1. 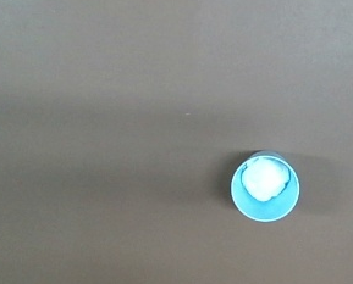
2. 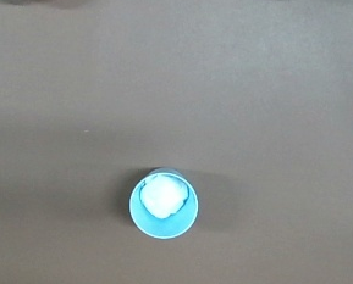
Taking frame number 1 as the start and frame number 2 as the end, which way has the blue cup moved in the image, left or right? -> Left
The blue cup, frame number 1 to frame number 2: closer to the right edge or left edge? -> Left edge
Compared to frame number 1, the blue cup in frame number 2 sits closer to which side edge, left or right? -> Left
